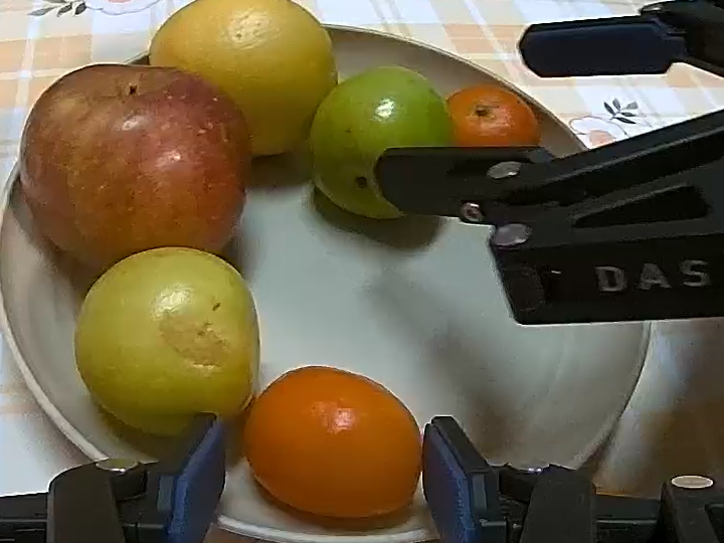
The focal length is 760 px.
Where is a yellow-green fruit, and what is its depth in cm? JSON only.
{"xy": [166, 340], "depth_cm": 16.7}
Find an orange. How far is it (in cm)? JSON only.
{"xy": [332, 455], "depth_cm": 15.7}
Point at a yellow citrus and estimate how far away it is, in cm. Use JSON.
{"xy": [247, 67], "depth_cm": 22.7}
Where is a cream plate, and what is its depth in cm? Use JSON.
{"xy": [536, 378], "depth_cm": 21.4}
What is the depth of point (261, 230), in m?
0.242
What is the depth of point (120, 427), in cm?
17.8
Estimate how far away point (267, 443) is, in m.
0.163
